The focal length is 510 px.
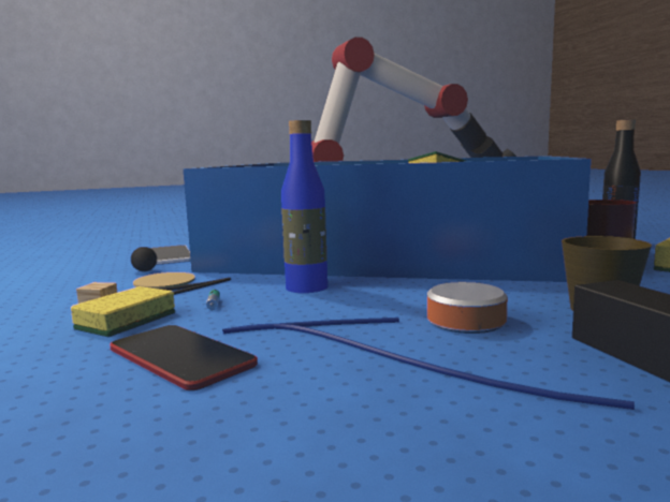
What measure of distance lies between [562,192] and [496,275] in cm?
14.4

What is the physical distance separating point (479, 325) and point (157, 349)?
1.045ft

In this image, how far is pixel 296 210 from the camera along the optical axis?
68.4 cm

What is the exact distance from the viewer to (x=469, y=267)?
0.75m

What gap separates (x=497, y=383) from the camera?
405mm

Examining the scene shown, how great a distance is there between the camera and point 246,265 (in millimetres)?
829

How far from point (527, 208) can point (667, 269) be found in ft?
0.80

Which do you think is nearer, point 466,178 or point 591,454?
point 591,454

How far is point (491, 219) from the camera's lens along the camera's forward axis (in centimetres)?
72.8

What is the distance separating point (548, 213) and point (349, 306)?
309 millimetres

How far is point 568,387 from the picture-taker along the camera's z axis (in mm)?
404

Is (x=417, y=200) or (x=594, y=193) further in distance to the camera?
(x=594, y=193)

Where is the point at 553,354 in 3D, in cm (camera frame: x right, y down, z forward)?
(20.0, 9.5, 47.0)

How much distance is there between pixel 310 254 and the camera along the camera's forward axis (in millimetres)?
696

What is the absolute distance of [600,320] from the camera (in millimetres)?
469

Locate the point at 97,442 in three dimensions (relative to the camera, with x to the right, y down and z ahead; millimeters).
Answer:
(-160, 129, 347)

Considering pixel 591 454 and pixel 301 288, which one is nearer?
pixel 591 454

